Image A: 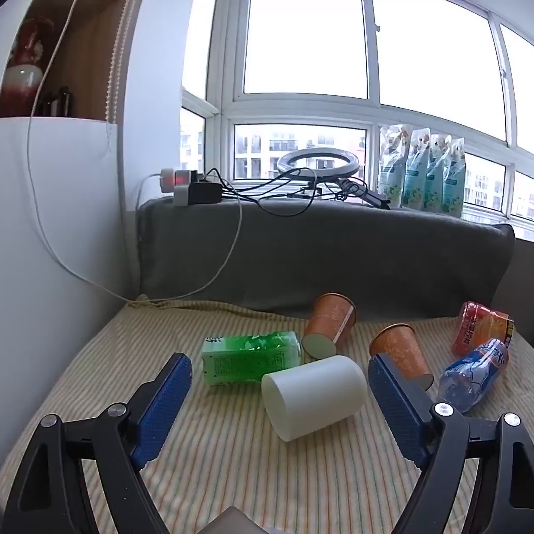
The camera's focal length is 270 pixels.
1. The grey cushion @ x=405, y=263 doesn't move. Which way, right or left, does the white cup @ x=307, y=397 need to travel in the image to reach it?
right
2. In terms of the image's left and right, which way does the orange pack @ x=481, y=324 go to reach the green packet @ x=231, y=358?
left
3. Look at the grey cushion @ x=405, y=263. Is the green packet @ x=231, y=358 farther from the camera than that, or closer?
closer
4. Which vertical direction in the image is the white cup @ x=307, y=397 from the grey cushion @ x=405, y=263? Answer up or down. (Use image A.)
down
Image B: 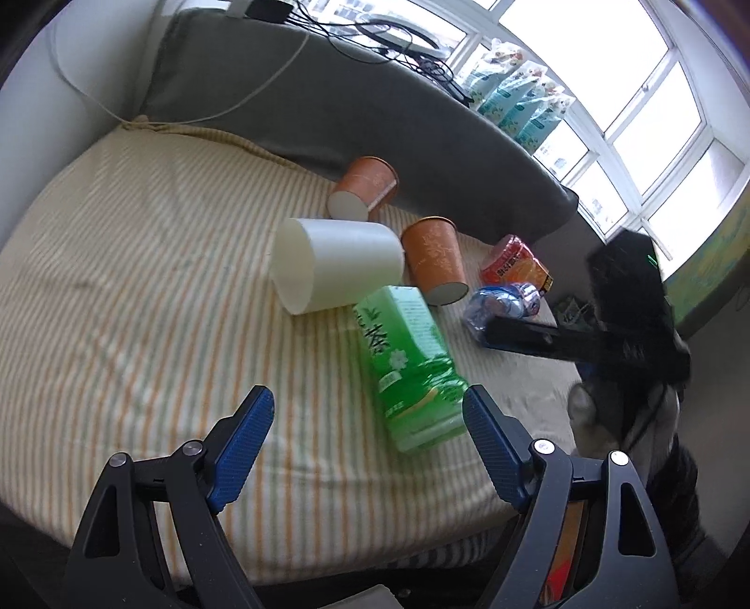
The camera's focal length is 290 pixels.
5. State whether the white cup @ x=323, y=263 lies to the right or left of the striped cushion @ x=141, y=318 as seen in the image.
right
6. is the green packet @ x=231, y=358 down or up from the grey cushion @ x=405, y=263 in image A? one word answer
down
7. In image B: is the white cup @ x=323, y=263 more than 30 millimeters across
yes
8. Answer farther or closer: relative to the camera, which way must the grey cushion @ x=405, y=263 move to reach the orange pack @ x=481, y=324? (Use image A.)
closer
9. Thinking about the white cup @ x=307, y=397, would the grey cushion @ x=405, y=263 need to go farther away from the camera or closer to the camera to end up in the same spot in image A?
closer
